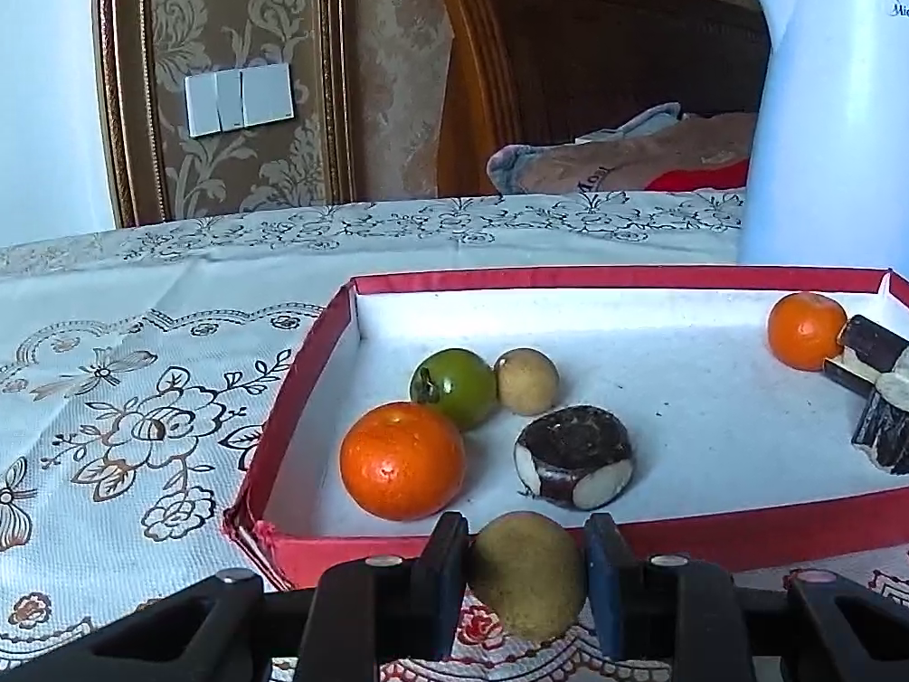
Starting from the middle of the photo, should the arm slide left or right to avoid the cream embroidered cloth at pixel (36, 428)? right
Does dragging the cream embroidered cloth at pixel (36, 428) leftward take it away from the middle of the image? yes
